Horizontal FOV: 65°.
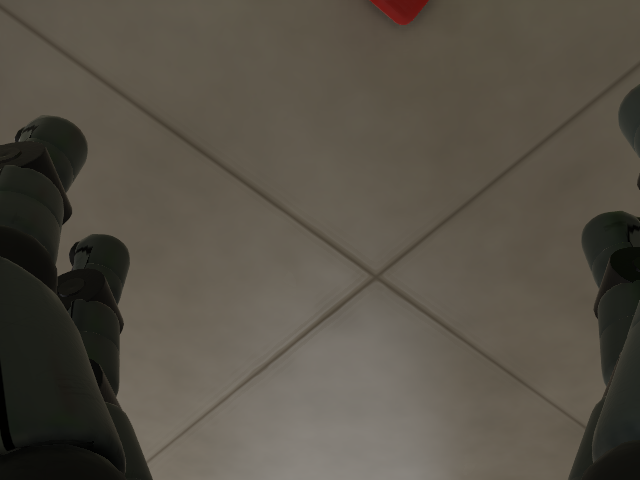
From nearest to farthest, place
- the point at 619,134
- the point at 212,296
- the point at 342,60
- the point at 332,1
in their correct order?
the point at 332,1 < the point at 342,60 < the point at 619,134 < the point at 212,296

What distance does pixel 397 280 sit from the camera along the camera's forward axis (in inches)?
23.06

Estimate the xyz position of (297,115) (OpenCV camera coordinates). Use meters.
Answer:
(-0.021, -0.118, 0.471)

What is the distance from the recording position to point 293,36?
16.90 inches

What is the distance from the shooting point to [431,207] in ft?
1.724

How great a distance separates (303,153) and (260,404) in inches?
16.23

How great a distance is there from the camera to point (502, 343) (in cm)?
64.2

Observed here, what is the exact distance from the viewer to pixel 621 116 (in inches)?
4.63

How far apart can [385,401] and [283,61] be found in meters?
0.497

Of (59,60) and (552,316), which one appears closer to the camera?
(59,60)

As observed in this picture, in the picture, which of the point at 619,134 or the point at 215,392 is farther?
the point at 215,392

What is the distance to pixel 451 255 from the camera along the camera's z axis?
22.12 inches

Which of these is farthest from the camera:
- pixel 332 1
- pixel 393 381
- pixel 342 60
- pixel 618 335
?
pixel 393 381

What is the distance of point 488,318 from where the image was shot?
2.024 feet

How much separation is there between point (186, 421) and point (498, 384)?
465 mm

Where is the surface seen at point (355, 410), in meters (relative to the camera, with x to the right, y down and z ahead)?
(0.052, 0.251, 0.734)

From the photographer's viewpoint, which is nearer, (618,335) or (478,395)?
(618,335)

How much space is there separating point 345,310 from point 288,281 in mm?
83

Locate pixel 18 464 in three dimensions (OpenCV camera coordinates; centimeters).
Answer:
(-2.8, 2.1, 4.6)

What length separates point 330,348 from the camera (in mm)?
658

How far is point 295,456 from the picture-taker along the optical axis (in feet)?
2.661

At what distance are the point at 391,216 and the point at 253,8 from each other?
0.244 meters

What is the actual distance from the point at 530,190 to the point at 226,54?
0.326 m
